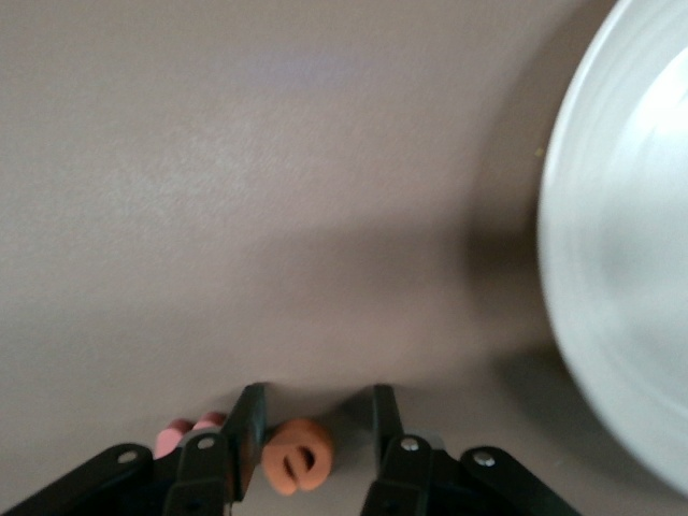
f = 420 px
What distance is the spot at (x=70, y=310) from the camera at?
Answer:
16cm.
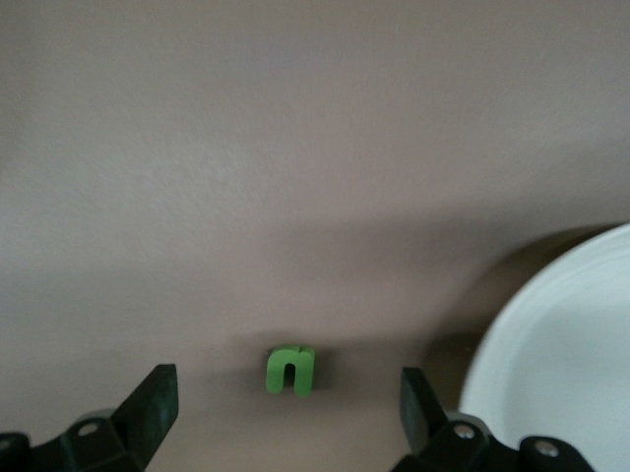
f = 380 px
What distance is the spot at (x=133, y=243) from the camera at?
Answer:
20cm.
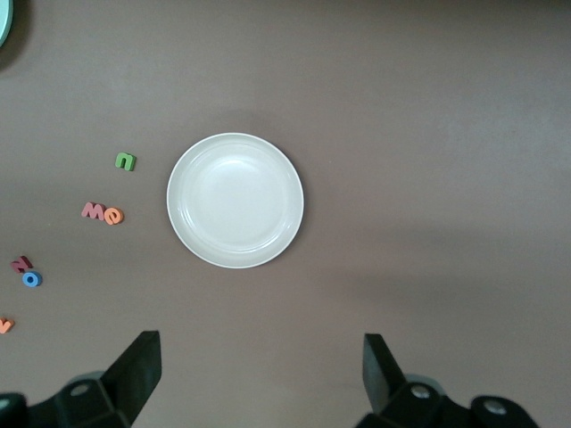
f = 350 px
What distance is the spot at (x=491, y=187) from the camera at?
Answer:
51cm.
